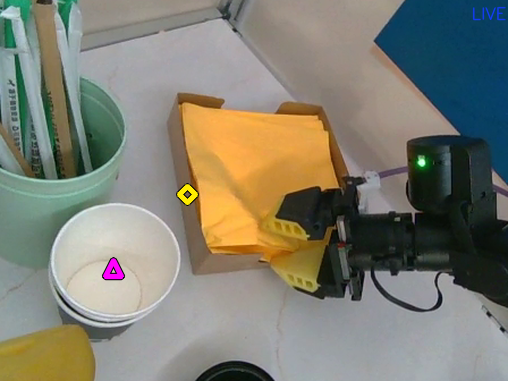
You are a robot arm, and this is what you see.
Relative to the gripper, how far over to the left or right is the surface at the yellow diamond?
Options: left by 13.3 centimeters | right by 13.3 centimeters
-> left by 13.3 centimeters
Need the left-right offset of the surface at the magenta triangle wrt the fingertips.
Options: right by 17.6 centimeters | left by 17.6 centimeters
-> left by 17.6 centimeters
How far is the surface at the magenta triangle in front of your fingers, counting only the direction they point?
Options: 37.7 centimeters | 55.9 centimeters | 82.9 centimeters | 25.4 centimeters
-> 25.4 centimeters
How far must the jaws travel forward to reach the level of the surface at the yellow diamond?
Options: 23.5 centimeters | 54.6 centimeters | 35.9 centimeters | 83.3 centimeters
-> 35.9 centimeters
